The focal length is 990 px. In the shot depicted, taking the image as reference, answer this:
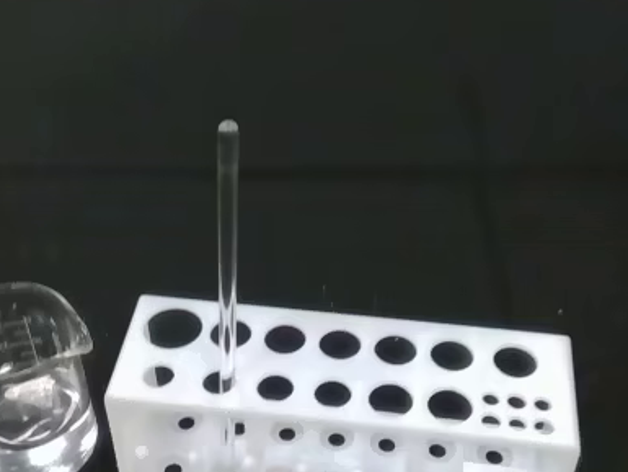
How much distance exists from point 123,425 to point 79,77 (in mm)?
431

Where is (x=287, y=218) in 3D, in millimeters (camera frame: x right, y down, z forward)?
(-19, -13, 716)

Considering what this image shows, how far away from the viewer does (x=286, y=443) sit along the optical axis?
1.643 ft

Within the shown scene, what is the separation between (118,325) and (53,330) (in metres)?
0.097

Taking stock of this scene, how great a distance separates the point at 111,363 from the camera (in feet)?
2.013

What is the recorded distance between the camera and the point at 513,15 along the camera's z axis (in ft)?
3.039

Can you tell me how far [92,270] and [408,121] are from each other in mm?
286

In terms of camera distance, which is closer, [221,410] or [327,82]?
[221,410]

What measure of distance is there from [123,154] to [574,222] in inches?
13.48

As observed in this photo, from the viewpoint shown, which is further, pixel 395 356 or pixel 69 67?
pixel 69 67

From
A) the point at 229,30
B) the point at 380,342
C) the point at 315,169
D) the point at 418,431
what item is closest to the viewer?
the point at 418,431

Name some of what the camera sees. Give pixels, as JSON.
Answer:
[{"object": "beaker", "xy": [25, 384]}]

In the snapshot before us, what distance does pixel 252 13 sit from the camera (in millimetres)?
925

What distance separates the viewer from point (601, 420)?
0.587 metres

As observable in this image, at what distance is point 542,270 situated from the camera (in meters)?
0.678

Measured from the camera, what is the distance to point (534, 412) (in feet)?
1.556

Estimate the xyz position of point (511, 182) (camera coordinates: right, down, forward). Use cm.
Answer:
(14.7, -4.0, 74.8)

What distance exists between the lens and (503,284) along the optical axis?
66.9 centimetres
